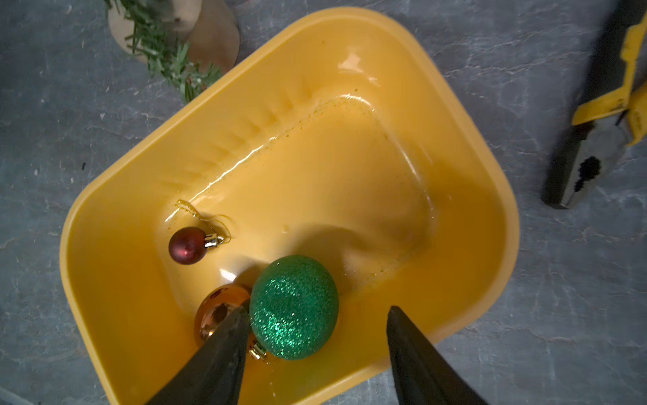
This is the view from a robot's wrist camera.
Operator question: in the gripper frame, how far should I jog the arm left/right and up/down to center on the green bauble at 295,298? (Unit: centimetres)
Left 1.4 centimetres, then down 2.0 centimetres
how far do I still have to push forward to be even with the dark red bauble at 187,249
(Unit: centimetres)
Roughly 7.6 centimetres
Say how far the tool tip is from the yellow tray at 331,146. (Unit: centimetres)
Roughly 12.2 centimetres
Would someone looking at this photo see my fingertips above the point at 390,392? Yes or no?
Yes
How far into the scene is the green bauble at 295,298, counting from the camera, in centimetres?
Roughly 13.2 centimetres
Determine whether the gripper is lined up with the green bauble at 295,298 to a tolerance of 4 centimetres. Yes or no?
Yes
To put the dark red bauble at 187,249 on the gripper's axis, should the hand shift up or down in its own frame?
Down
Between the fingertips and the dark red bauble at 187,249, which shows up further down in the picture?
The fingertips
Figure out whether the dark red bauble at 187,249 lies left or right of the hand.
Left
